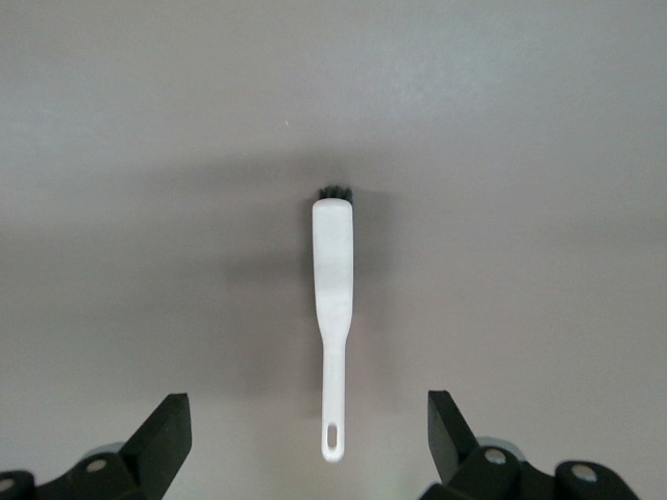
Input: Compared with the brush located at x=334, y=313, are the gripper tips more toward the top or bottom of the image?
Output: bottom
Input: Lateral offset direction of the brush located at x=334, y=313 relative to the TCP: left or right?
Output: right
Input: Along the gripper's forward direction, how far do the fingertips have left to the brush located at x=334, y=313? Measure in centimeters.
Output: 25.1cm
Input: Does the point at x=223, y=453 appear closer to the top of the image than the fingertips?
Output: no
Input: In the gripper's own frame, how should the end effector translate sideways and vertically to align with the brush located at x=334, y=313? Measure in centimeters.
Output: 1.1cm to the right / 3.3cm down
